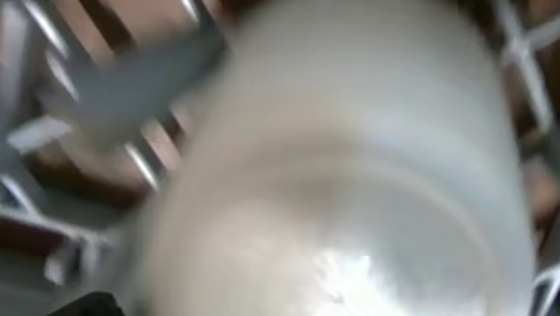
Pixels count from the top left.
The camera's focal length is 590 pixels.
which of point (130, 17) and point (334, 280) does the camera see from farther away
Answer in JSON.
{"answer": "point (130, 17)"}
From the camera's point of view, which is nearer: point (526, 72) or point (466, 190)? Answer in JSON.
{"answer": "point (466, 190)"}
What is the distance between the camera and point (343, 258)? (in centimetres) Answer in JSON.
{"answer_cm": 9}
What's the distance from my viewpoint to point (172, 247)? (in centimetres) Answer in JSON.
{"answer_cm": 9}
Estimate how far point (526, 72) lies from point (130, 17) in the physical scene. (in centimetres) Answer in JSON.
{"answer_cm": 12}
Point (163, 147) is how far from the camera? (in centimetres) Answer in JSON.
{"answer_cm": 20}
